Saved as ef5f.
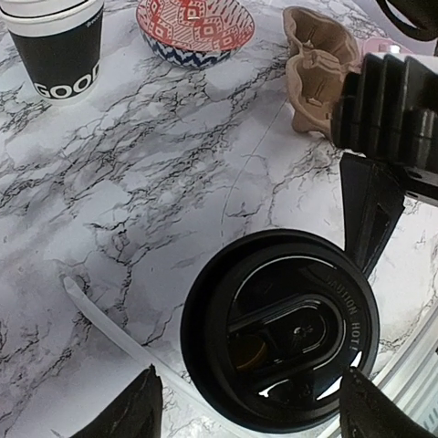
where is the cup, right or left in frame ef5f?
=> left
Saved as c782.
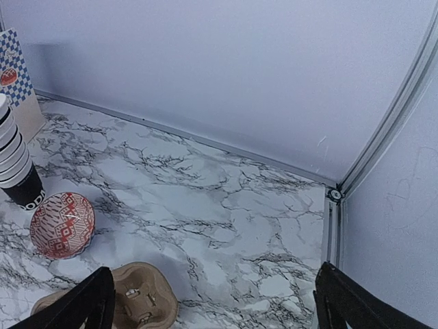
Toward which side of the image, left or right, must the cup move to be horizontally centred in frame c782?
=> right
